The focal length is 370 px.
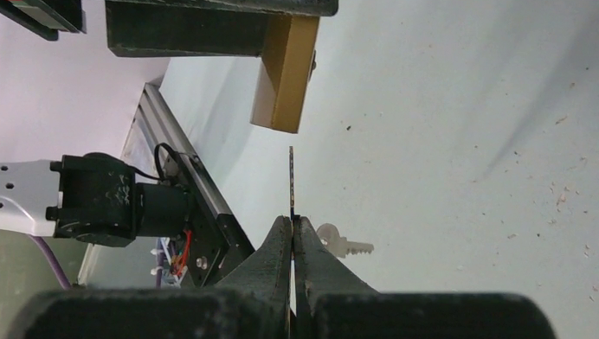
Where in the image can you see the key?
[292, 176]

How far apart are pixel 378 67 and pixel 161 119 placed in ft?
1.349

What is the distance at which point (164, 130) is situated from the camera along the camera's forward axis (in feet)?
1.859

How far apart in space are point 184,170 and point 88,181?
12.4 cm

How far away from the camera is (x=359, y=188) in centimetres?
27.2

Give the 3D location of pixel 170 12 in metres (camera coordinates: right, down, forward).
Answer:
(-0.052, -0.064, 0.152)

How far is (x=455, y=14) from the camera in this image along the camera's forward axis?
23.6 centimetres

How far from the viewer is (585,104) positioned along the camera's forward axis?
7.03 inches

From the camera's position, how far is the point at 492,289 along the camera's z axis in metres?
0.196

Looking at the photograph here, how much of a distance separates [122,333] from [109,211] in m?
0.373

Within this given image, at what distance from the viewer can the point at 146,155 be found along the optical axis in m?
0.599

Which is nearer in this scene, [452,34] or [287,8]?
[287,8]

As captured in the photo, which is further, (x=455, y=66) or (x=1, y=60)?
(x=1, y=60)

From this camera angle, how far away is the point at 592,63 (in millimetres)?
179

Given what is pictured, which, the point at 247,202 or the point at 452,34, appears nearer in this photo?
the point at 452,34

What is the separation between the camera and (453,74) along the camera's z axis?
0.231 metres

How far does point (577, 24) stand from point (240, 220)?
0.305 metres

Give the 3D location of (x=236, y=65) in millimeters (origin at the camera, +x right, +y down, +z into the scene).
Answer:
(-72, -120, 432)
